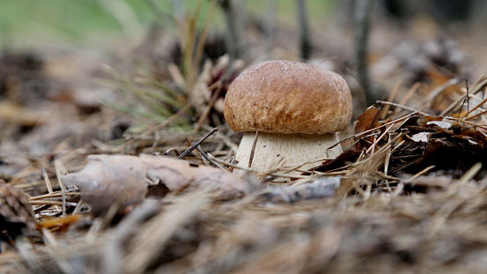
<question>Which object is longer along its longest side, the curled dry leaf at (143, 173) or the white mushroom stem?
1) the white mushroom stem
2) the curled dry leaf</question>
<answer>2</answer>
<question>What's the biggest dimension of the brown mushroom cap?
1) 13.7 cm
2) 3.1 cm
3) 1.5 cm
4) 6.5 cm</question>
<answer>4</answer>
<question>What's the distance between the brown mushroom cap at (288, 99) and the white mushroom stem at (285, 150)?
1) 6.2 cm
2) 1.6 cm
3) 3.2 cm</question>
<answer>3</answer>
